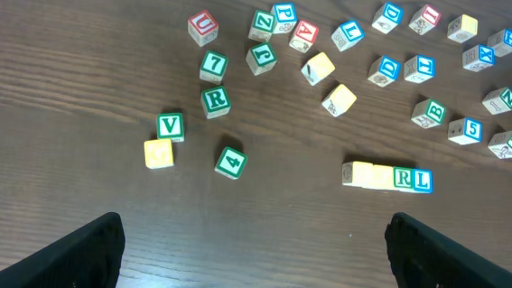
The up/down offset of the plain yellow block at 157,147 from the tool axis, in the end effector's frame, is 10.1 centimetres down.
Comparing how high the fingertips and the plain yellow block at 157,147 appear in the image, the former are lower.
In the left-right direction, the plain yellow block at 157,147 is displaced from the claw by 11.1 centimetres left.
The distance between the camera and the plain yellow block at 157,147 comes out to 34.2 centimetres.
